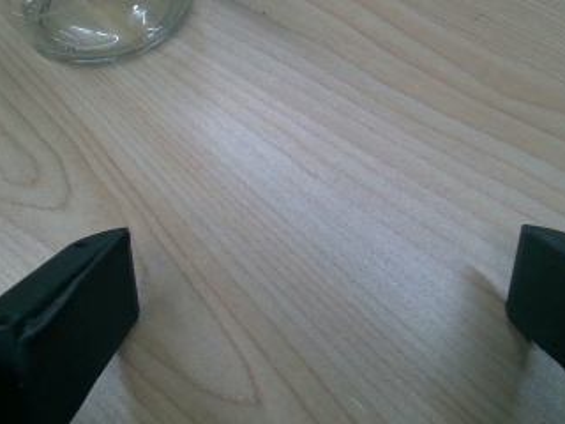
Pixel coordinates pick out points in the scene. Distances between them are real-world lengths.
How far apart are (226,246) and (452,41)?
0.11 m

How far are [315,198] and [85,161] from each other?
2.76 inches

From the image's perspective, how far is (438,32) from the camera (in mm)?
140

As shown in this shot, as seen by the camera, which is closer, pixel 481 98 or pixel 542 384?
pixel 542 384

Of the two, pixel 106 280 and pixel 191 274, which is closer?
pixel 106 280

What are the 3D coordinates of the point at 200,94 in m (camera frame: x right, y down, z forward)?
(-0.027, -0.039, 0.128)

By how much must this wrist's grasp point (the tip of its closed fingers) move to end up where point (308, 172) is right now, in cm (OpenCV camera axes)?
(-0.2, -1.8, 0.1)

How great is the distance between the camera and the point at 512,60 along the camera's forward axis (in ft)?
0.44

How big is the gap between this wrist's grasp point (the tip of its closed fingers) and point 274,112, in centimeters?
4.2

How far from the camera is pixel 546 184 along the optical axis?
110 millimetres

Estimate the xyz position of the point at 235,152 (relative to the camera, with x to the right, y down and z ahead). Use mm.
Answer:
(-14, -18, 116)

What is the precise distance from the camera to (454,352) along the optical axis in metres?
0.09

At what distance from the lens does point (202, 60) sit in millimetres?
135

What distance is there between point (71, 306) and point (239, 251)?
4.7 cm

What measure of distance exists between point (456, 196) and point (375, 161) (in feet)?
0.08

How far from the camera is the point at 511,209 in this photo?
10.7 centimetres

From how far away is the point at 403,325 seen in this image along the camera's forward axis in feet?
0.30

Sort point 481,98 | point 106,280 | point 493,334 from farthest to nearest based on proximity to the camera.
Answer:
point 481,98
point 493,334
point 106,280

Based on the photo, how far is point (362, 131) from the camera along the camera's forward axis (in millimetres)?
120

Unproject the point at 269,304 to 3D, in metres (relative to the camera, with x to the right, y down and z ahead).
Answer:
(-0.003, 0.023, 0.095)

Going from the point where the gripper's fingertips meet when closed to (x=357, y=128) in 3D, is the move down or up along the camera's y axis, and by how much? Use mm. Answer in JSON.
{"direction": "up", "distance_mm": 33}

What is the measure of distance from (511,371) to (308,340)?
0.05 meters

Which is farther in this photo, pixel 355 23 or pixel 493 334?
pixel 355 23

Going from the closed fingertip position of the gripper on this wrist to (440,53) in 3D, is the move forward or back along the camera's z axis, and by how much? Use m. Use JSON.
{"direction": "forward", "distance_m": 0.023}

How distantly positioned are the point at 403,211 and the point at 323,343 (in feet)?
0.14

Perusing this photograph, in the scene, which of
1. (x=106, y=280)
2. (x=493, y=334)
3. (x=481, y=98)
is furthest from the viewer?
(x=481, y=98)

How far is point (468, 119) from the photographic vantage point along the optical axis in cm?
12.2
